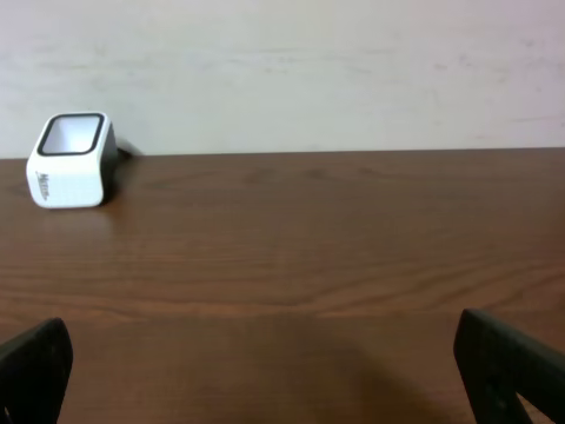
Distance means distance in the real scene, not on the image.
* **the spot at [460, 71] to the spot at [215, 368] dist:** 53.1 cm
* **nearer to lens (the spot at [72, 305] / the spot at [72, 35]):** the spot at [72, 305]
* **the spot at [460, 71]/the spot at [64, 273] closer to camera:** the spot at [64, 273]
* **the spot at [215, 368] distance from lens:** 27.3 cm
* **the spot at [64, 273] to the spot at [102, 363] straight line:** 12.4 cm
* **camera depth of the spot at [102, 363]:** 27.2 cm
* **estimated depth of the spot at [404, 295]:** 34.5 cm
